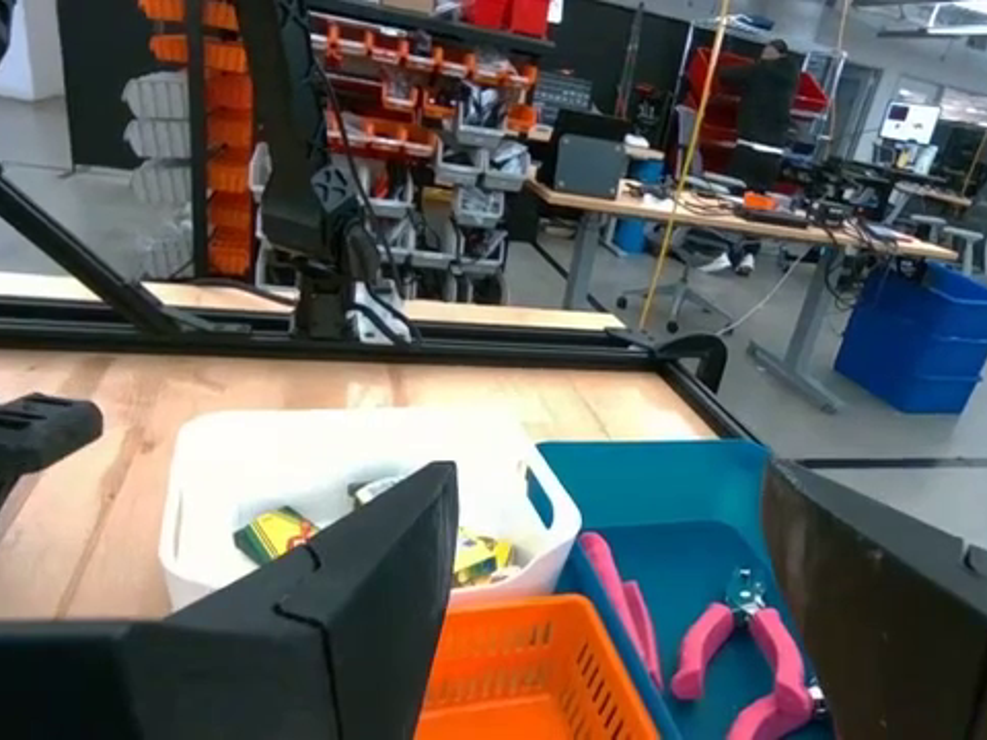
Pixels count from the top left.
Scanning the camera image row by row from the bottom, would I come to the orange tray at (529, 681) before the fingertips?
Yes.
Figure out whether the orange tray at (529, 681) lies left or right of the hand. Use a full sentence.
In the photo, the orange tray at (529, 681) is found to the left of the gripper.
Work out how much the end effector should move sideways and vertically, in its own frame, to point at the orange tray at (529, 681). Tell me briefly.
Move 1.7cm to the left and 20.2cm down.
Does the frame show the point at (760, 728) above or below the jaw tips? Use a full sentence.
In the frame, the point at (760, 728) is below the jaw tips.
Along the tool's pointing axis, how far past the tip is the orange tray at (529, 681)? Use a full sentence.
The forward distance from the fingertips along the approach axis to the orange tray at (529, 681) is 15.9cm.
